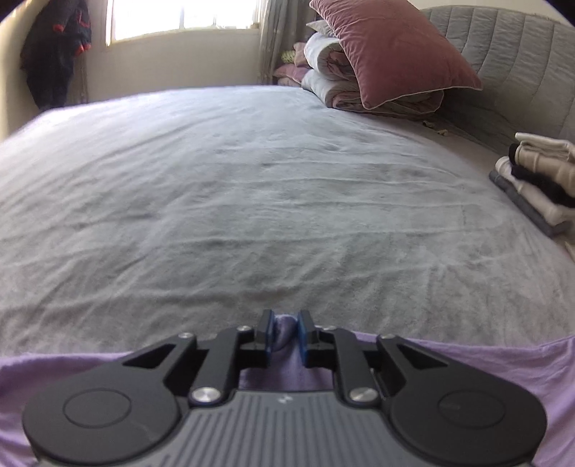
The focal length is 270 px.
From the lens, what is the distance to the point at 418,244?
0.245m

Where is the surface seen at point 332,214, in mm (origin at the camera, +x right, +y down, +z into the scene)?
(48, -39, 272)

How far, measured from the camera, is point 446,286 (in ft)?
0.650

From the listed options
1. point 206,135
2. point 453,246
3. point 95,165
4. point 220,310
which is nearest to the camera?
point 220,310

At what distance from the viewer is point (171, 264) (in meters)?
0.194

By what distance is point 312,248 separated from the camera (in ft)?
0.743

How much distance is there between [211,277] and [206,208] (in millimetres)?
97

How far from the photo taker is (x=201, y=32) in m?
1.635

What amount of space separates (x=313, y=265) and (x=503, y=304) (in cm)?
18.5

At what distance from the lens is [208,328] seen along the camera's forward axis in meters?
0.156

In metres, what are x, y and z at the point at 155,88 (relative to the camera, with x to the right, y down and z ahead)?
(-1.130, -1.431, 1.816)

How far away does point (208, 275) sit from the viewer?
7.49 inches

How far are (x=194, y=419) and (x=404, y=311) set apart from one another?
0.165 meters

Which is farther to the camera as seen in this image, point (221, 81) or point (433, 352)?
point (221, 81)

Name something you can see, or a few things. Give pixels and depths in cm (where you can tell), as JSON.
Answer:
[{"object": "purple garment", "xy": [483, 358], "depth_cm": 13.4}, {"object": "bed", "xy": [251, 200], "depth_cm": 27.8}, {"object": "padded headboard", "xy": [510, 72]}, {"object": "dark coat", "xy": [54, 50]}, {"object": "dusky pink pillow", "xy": [388, 54], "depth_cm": 58.9}]

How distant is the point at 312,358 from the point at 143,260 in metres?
0.160

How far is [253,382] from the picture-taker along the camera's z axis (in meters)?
0.131

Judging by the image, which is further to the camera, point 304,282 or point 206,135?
point 206,135
